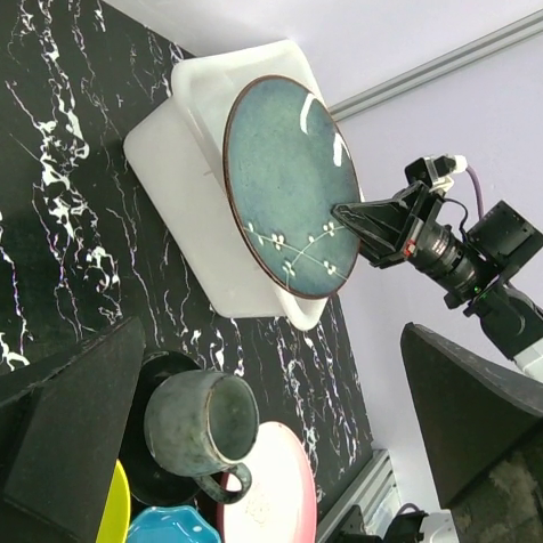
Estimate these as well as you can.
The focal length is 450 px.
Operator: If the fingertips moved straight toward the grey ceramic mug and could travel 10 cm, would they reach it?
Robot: no
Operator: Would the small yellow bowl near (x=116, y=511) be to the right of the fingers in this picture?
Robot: no
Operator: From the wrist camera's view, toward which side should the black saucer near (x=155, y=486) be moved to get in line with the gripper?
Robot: right
